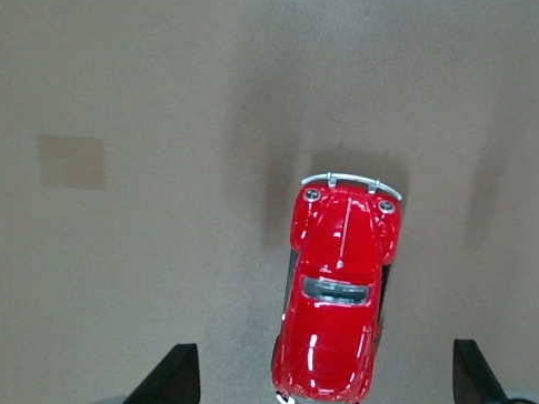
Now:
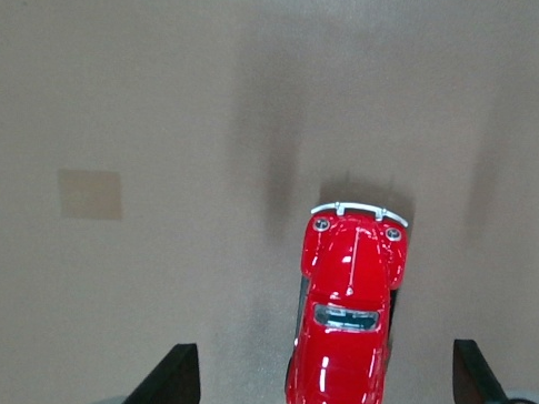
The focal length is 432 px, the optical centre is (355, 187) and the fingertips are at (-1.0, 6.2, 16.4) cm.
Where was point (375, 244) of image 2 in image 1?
[367, 217]
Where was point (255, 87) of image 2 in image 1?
[245, 51]
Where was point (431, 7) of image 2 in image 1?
out of view
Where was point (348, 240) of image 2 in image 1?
[339, 213]
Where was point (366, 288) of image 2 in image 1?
[357, 261]
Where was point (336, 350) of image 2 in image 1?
[325, 325]
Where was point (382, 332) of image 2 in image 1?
[373, 307]
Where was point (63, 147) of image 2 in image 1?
[44, 110]
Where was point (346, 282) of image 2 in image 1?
[336, 255]
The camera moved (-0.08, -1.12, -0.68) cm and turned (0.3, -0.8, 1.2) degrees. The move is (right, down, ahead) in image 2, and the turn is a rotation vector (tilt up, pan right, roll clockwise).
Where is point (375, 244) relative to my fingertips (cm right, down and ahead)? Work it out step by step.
Match in image 1: (367, 217)
Lens distortion: small
With the camera's turn undone = (367, 217) rotated by (-0.3, 0.8, -1.2) degrees = (374, 219)
Shift in y = 219 − 244 = -25 px
Pixels from centre = 219 − 187 = 32 px
Depth = (focal length × move down − pixels from centre × move ahead) / shift = (432 × (-1.12) − 32 × (-0.68)) / (-25) = (-483.84 − (-21.76)) / (-25) = -462.08 / (-25) = 18.5 cm
Right of the camera = (x − centre x) × depth / focal length = (375 − 355) × 18.5 / 432 = 0.9 cm
Down from the camera = (y − centre y) × depth / focal length = (244 − 187) × 18.5 / 432 = 2.4 cm
Offset = (right, down, depth) − fingertips = (0.9, 2.4, 18.5) − (-1.0, 6.2, 16.4) = (1.9, -3.8, 2.1) cm
Between the fingers? no
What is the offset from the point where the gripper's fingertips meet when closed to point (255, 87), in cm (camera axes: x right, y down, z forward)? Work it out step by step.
Match in image 1: (245, 51)
Lens distortion: small
With the camera's turn undone = (245, 51) rotated by (-0.3, 0.8, -1.2) degrees = (249, 56)
Shift in y = 56 − 87 = -31 px
Pixels from centre = 56 − 187 = -131 px
Depth = (focal length × move down − pixels from centre × move ahead) / shift = (432 × (-1.12) − (-131) × (-0.68)) / (-31) = (-483.84 − 89.08) / (-31) = -572.92 / (-31) = 18.5 cm
Right of the camera = (x − centre x) × depth / focal length = (255 − 355) × 18.5 / 432 = -4.3 cm
Down from the camera = (y − centre y) × depth / focal length = (87 − 187) × 18.5 / 432 = -4.3 cm
Offset = (right, down, depth) − fingertips = (-4.3, -4.3, 18.5) − (-1.0, 6.2, 16.4) = (-3.3, -10.5, 2.1) cm
Between the fingers? no
